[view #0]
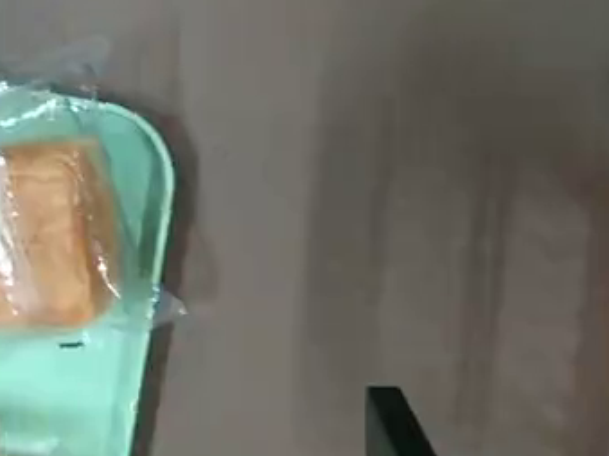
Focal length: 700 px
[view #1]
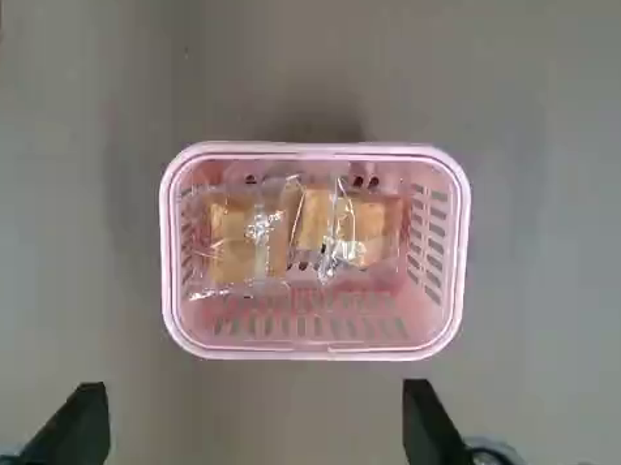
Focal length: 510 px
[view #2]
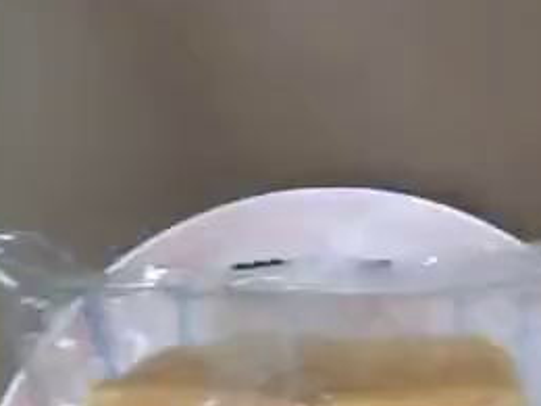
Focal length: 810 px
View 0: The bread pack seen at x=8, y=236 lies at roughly 26.2cm from the camera.
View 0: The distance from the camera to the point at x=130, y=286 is 31.0cm.
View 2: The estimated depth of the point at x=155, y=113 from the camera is 25.2cm.
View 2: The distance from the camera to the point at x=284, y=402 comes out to 11.3cm.
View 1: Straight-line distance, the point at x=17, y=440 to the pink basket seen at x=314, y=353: 45.1cm.
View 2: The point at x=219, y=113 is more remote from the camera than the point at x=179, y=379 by 12.9cm.
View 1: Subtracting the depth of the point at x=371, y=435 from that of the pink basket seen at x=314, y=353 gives -19.3cm.
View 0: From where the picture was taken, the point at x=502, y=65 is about 30.4cm away.
